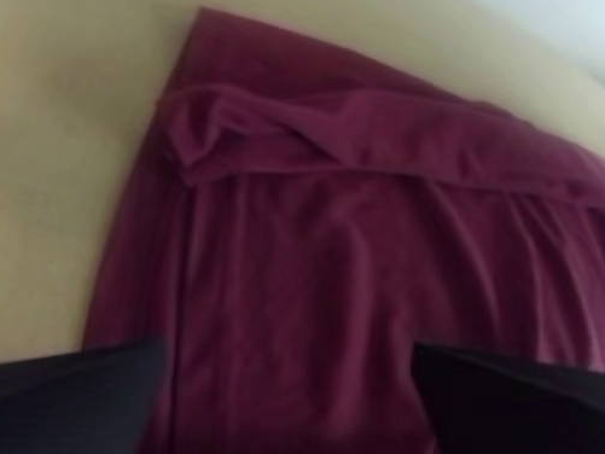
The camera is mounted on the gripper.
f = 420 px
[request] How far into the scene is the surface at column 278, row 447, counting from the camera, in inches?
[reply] 5.9 inches
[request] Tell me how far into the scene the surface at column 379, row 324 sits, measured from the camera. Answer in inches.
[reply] 7.4 inches
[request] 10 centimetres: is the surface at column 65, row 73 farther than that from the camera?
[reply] Yes
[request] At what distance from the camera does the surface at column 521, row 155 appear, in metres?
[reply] 0.269 metres
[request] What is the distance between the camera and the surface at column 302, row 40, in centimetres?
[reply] 25.5 centimetres
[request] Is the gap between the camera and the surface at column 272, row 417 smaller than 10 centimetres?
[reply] No
